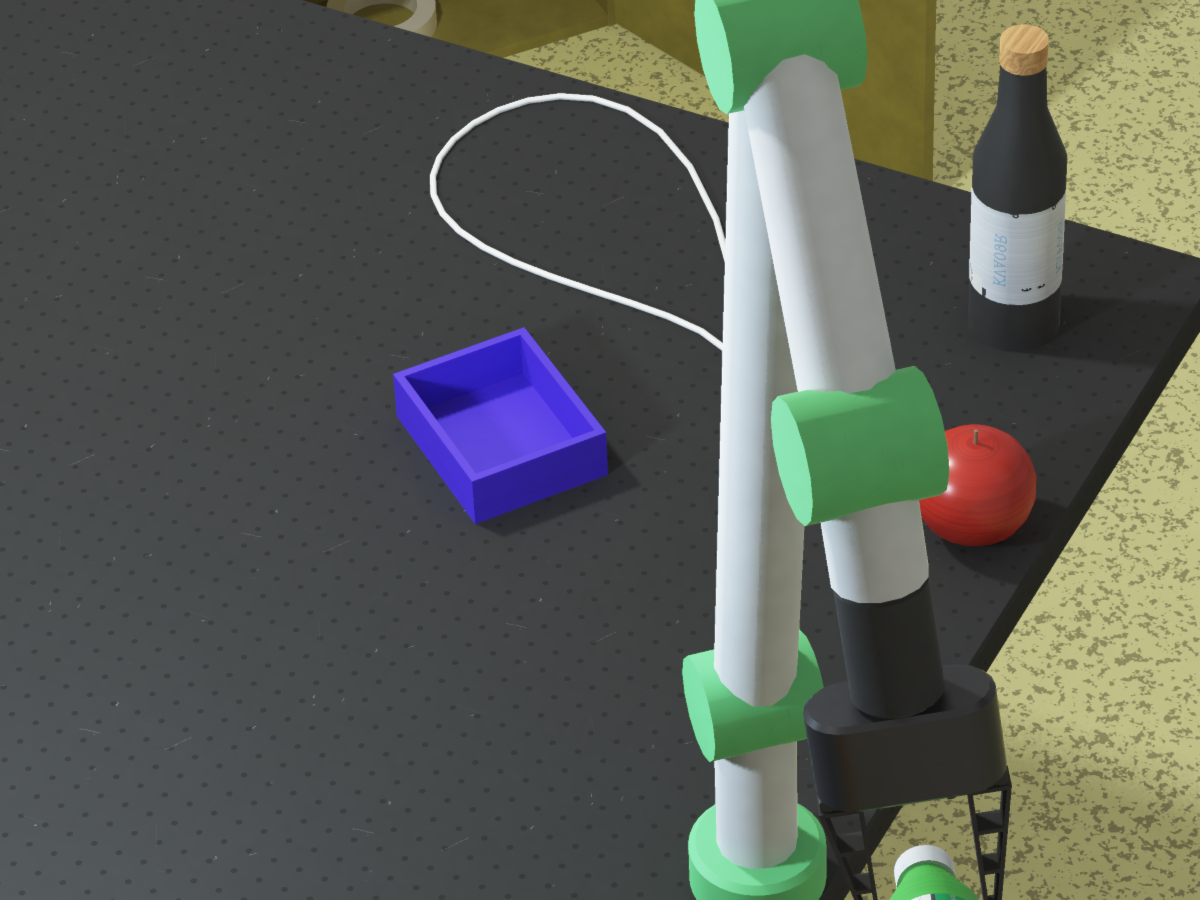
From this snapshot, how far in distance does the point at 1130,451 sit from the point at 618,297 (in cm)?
123.9

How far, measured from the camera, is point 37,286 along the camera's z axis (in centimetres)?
288.9

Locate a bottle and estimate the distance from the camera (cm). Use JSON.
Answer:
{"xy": [1018, 205], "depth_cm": 272.1}

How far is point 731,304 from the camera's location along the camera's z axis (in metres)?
2.11

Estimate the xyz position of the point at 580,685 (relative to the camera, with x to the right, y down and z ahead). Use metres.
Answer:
(-0.012, 0.142, 2.591)

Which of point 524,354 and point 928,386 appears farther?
point 524,354

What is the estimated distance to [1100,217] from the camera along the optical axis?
13.924 ft

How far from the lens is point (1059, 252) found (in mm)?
2766

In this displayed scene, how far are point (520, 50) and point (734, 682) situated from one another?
222.3 cm

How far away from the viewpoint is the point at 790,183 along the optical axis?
1.96 metres

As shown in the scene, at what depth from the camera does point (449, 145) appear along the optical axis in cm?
298.0

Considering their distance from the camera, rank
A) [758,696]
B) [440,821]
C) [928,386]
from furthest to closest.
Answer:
[440,821], [758,696], [928,386]

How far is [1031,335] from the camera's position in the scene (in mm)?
2795

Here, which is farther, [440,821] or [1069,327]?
[1069,327]

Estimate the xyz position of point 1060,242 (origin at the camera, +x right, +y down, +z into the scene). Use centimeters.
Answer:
(29.6, -13.3, 276.2)

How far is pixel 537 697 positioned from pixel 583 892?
160 mm

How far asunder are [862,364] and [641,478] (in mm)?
802

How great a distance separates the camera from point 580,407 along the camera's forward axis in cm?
272.3
